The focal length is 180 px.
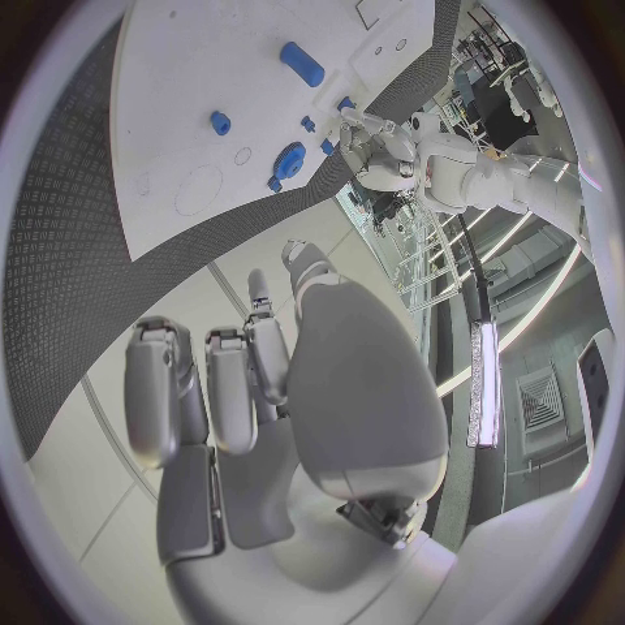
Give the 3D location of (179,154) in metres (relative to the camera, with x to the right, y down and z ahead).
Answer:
(-0.114, -0.114, 0.107)

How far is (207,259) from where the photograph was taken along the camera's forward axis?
32.8 centimetres

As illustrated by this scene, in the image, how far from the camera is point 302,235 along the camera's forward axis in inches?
45.17

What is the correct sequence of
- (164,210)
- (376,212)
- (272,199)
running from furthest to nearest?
(376,212), (272,199), (164,210)

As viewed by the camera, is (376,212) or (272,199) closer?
(272,199)

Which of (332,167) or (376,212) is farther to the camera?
(376,212)

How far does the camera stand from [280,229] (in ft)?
3.603

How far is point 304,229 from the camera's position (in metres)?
1.152

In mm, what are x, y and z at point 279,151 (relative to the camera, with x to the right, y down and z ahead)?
(-42, -195, 221)

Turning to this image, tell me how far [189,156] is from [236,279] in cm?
97.0

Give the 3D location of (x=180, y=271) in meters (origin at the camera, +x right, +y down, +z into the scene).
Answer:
(-0.230, -0.061, 0.267)

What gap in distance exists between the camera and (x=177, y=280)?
0.281m

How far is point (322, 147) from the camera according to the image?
0.285 meters

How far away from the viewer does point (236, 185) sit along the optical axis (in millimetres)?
215

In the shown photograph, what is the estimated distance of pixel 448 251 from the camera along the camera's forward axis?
1.136m

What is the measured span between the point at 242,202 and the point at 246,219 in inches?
2.80

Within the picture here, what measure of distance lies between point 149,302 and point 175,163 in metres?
0.226

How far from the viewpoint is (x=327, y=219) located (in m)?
1.220

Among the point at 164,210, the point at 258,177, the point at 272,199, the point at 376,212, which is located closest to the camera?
the point at 164,210

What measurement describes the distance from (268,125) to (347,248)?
1.206 meters

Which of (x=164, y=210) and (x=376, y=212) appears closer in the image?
(x=164, y=210)

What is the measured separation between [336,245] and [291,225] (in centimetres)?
37.1

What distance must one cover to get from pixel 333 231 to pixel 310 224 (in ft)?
0.632
